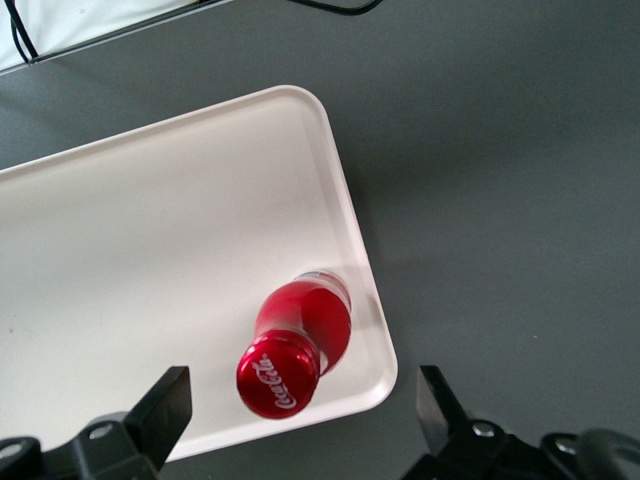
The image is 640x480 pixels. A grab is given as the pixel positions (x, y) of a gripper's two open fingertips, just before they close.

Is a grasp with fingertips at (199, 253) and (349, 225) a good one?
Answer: No

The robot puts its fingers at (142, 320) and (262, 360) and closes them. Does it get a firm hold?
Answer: No

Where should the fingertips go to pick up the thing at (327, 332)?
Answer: [[217, 294], [374, 379]]

